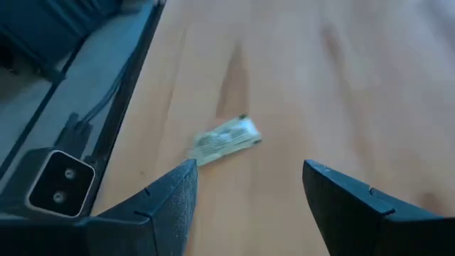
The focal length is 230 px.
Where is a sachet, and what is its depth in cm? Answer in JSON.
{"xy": [224, 140], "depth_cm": 20.3}
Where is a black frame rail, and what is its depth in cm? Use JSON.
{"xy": [120, 108], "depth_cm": 26.9}
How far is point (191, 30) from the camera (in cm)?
33.1
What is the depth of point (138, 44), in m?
0.341
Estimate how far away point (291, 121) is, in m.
0.208
